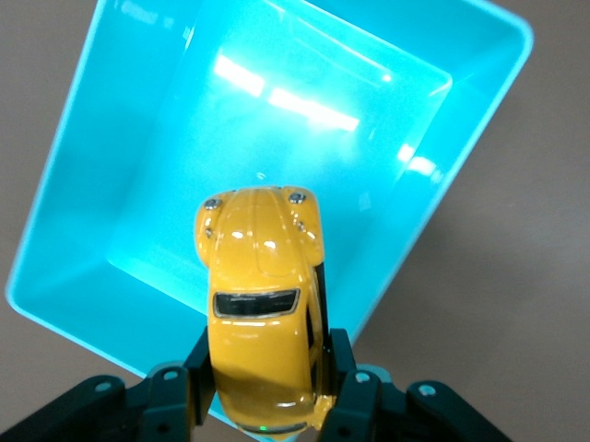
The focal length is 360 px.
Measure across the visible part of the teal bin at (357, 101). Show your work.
Physical span ≈ 25.0 cm
Opposite edges: (64, 108), (424, 224)
Span in the image = sqrt((424 - 64)^2 + (224 - 108)^2) = 378 px
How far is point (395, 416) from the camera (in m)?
0.10
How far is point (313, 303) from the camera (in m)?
0.13
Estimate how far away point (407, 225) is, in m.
0.25
